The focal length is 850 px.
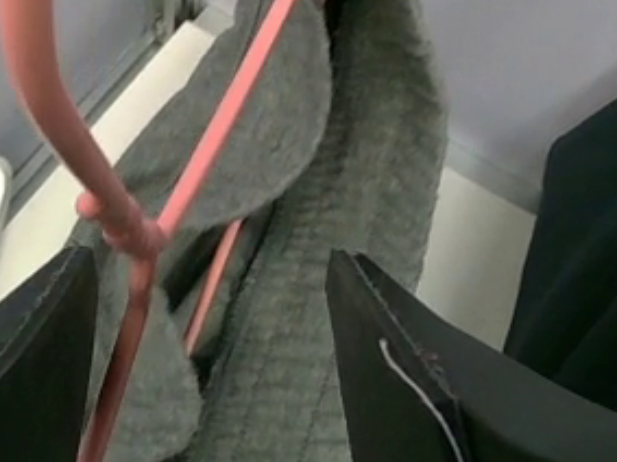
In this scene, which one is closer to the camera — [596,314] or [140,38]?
[596,314]

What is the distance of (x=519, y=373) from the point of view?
0.314 ft

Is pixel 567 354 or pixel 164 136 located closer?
pixel 164 136

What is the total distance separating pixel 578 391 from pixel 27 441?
0.334 metres

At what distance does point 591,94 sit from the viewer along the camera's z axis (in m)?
0.537

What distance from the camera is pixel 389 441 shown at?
0.355 ft

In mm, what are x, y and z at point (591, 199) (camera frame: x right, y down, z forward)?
(155, -18, 483)

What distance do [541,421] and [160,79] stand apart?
0.570 m

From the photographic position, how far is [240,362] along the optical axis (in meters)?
0.275

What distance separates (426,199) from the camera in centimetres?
26.0

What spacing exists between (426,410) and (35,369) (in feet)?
0.151

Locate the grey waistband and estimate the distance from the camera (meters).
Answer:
(367, 138), 0.265 meters

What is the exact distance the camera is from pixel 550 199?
54.8 centimetres

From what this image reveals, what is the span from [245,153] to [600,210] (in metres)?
0.290

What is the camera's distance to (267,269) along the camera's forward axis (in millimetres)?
279

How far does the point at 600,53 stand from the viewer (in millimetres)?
505

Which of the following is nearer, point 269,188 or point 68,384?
point 68,384

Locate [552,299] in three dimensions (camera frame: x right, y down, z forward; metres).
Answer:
(0.130, 0.036, 0.475)
